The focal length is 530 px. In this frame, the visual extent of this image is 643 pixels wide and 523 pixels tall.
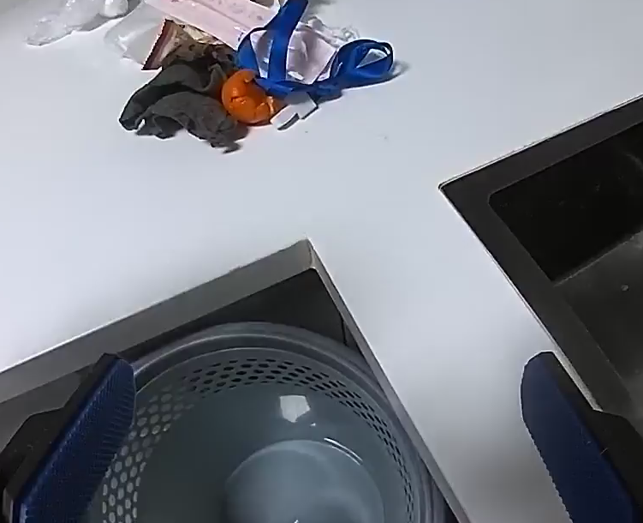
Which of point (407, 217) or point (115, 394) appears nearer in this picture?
point (115, 394)

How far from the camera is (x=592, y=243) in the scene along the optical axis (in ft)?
1.64

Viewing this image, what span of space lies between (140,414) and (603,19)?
58.1 cm

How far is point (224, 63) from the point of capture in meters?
0.41

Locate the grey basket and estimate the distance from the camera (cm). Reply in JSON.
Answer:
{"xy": [188, 401], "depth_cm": 43.2}

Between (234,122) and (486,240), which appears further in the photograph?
(234,122)

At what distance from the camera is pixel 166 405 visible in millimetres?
415

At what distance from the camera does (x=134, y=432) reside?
1.291 feet

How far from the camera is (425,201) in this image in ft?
1.14

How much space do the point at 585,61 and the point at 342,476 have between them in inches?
19.65

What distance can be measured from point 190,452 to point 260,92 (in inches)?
13.30

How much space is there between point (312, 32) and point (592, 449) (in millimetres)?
418

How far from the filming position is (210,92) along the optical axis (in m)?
0.39

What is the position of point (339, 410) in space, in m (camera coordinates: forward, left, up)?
(0.450, -0.016, -0.131)

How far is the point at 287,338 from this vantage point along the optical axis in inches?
14.68

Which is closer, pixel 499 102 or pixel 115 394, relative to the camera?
pixel 115 394

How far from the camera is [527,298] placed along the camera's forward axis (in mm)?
301

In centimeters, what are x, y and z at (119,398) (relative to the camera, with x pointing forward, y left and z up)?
(10.2, 4.2, -2.9)
